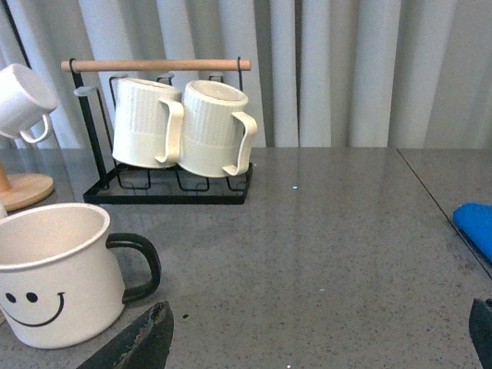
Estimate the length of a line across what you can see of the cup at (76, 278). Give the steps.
Actual span ≈ 11.9 cm
Endpoints: (37, 208), (105, 329)
Span in the image = √((105 - 37)² + (329 - 208)²) = 139 px
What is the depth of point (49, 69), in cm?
66.0
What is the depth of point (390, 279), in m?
0.361
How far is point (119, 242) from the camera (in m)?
0.288
